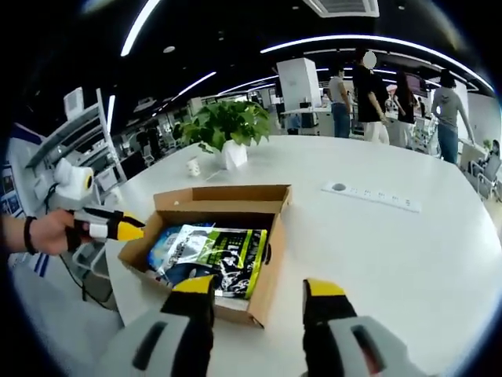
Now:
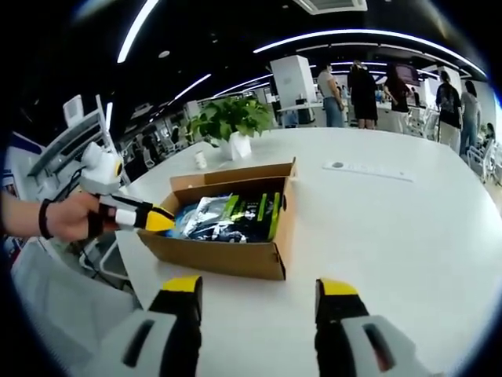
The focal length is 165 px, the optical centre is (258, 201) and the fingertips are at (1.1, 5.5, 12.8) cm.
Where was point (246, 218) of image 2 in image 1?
[225, 261]
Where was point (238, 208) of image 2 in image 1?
[218, 246]
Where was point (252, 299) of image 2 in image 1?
[230, 343]
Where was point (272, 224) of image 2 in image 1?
[253, 274]
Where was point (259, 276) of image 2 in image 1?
[237, 322]
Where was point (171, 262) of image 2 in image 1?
[155, 289]
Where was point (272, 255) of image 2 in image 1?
[247, 316]
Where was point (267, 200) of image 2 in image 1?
[252, 240]
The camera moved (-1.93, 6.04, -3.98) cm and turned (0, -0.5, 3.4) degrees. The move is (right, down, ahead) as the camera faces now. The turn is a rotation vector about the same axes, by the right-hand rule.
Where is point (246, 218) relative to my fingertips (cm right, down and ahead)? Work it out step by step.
In image 1: (225, 261)
Lens distortion: too large to triangulate
Depth by eye ≈ 25.5 cm
Right of the camera = (x − centre x) × depth / focal length = (246 − 258) × 25.5 / 165 = -1.9 cm
Down from the camera = (y − centre y) × depth / focal length = (218 − 201) × 25.5 / 165 = 2.6 cm
Offset = (right, down, depth) − fingertips = (-1.9, 2.6, 25.5) − (1.1, 5.5, 12.8) = (-3.0, -2.9, 12.7) cm
Would closing now pinch that exact spot? no
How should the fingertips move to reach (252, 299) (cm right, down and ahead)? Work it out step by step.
In image 1: (230, 343)
Lens distortion: too large to triangulate
Depth by eye ≈ 20.6 cm
Right of the camera ≈ -0.8 cm
Down from the camera ≈ 13.9 cm
Offset = (right, down, depth) − fingertips = (-0.8, 13.9, 20.6) − (1.1, 5.5, 12.8) = (-1.9, 8.4, 7.8) cm
Would closing now pinch that exact spot? no
